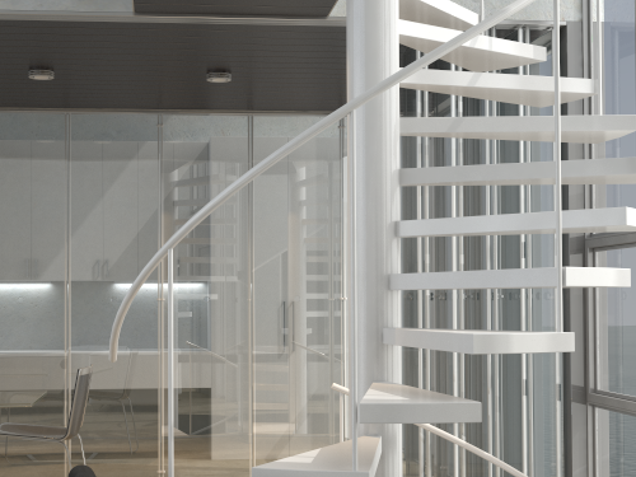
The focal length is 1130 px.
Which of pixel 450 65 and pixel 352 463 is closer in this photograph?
pixel 352 463

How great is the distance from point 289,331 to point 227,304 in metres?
0.50

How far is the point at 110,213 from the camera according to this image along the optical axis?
8.10m

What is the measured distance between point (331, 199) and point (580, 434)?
319 centimetres

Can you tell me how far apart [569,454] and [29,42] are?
3531 mm

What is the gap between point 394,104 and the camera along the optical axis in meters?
4.29

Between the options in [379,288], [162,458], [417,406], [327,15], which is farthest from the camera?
[162,458]

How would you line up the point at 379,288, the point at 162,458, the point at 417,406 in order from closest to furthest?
the point at 417,406 → the point at 379,288 → the point at 162,458

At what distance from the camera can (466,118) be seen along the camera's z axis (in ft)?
14.2

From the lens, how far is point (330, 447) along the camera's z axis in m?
3.85

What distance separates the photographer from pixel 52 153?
8.08 metres

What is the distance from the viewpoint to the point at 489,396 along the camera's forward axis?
563 centimetres

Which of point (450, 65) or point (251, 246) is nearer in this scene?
point (450, 65)

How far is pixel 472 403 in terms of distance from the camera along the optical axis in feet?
10.9

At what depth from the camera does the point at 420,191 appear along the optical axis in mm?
5641

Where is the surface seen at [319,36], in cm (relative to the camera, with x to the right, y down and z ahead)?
(1, -106, 597)

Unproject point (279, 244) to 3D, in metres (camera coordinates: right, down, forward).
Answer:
(-0.29, 0.05, 8.27)

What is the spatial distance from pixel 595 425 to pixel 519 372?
1.48ft

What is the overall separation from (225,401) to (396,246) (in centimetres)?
418

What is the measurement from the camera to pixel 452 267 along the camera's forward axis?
18.5ft

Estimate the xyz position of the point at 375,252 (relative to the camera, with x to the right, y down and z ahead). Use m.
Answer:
(0.21, 0.05, 4.22)

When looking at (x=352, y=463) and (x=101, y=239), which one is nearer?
(x=352, y=463)

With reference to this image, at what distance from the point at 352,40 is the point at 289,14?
4.25 feet
